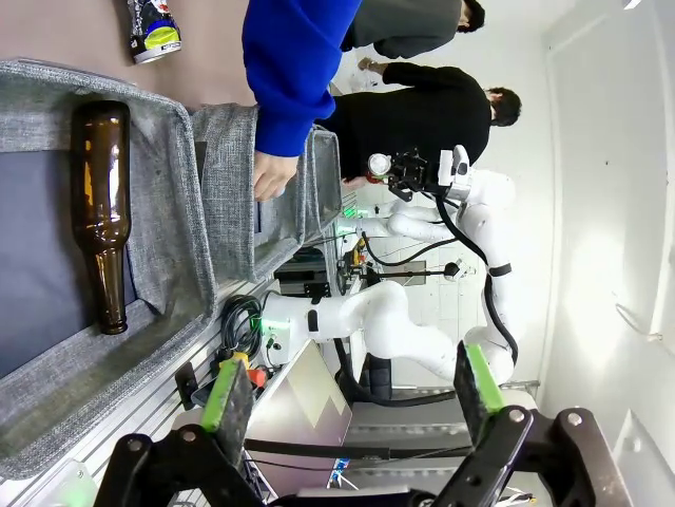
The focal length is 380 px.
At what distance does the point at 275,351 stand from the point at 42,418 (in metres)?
0.831

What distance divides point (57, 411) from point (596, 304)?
346.5 cm

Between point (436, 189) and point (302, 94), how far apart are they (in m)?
0.522

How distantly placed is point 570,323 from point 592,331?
0.524 metres

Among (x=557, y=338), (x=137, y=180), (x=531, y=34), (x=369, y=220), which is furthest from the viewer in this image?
(x=557, y=338)

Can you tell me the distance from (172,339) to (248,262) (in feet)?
0.477

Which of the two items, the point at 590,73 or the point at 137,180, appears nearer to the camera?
the point at 137,180

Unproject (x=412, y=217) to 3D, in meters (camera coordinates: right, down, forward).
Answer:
(0.443, -0.249, 2.224)

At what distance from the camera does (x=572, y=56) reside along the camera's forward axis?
2.570 metres

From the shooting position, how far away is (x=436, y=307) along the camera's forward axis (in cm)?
395.9

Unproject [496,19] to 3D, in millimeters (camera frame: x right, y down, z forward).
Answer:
(1539, -2327, 2983)

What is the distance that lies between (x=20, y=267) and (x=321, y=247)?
2017 millimetres

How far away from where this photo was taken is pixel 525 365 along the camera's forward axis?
159.54 inches

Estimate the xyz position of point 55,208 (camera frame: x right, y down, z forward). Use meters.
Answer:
(-0.229, -0.041, 0.248)

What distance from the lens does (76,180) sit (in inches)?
9.26

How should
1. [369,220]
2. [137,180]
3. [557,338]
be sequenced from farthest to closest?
[557,338]
[369,220]
[137,180]

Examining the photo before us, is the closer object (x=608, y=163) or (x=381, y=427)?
(x=608, y=163)

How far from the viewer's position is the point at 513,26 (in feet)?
9.981

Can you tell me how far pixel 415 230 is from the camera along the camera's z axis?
2234 mm

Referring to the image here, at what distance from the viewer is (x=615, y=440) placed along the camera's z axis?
2.173m

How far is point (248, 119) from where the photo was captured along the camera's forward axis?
40.0cm

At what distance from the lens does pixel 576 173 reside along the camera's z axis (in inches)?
116.31

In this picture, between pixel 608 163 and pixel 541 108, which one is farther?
pixel 541 108
